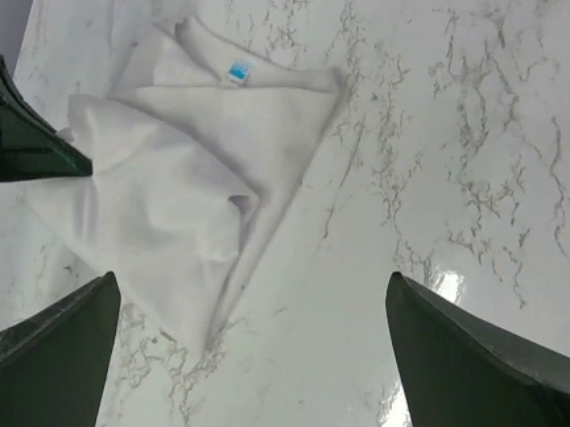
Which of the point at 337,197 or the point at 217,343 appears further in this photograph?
the point at 217,343

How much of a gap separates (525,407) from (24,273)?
2.130ft

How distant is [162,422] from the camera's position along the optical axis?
0.43 meters

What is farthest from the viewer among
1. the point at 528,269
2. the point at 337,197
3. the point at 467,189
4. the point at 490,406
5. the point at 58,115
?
the point at 58,115

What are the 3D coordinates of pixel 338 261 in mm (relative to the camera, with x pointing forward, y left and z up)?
(339, -35, -31)

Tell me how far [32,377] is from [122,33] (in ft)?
1.69

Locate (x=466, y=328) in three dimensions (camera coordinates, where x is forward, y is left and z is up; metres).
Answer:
(0.104, -0.036, -0.023)

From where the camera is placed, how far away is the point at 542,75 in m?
0.28

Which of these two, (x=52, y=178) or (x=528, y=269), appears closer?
(x=528, y=269)

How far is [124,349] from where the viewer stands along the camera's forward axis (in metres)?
0.47

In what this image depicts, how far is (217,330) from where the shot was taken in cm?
40.1

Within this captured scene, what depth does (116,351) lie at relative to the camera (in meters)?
0.48

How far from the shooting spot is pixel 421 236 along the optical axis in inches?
12.04

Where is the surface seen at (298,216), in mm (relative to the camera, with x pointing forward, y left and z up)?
(364, -9, -2)

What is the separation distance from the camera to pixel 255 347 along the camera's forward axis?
1.228ft

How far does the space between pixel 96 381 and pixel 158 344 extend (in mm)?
330

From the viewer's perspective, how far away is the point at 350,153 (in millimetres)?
343

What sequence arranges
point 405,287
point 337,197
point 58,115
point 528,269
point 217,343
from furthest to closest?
point 58,115
point 217,343
point 337,197
point 528,269
point 405,287

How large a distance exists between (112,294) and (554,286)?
0.712ft

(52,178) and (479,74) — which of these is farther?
(52,178)

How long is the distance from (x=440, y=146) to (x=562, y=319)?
0.369 ft

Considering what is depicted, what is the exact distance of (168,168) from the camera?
41.8 cm

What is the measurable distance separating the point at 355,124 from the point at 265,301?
5.48 inches
